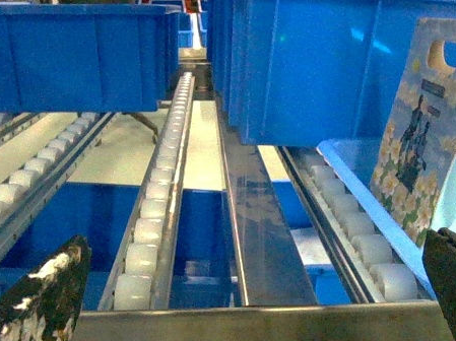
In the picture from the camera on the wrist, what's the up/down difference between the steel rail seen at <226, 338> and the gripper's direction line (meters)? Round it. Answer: 0.10 down
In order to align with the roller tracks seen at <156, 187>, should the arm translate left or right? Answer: left
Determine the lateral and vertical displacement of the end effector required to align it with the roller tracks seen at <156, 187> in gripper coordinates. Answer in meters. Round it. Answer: 0.08 left; 0.16 down
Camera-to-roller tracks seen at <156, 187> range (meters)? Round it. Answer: 0.40
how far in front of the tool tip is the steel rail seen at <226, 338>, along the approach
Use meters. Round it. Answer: 0.05
